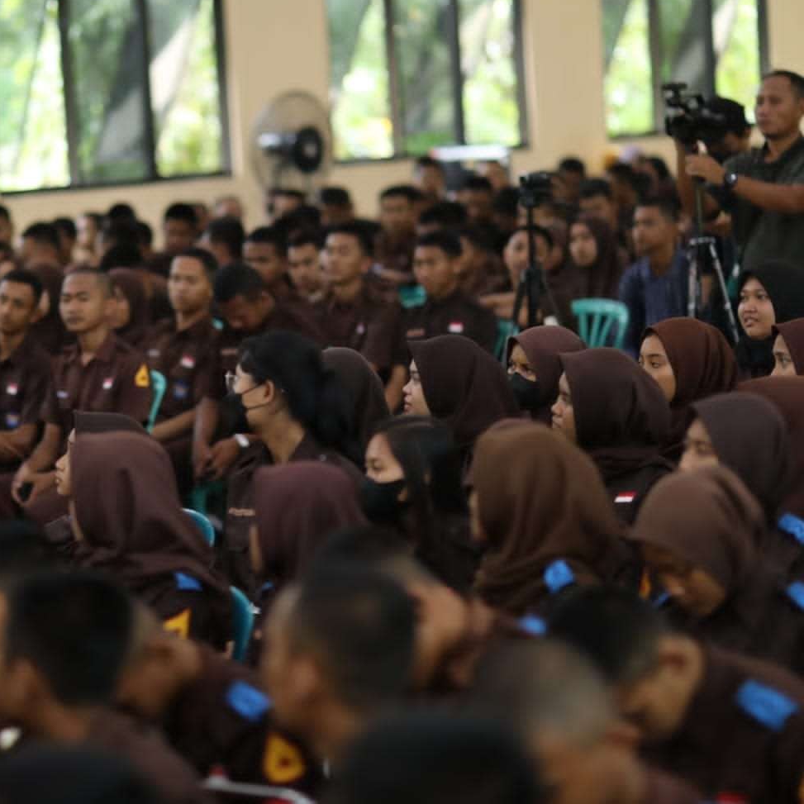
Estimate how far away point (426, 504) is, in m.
6.360
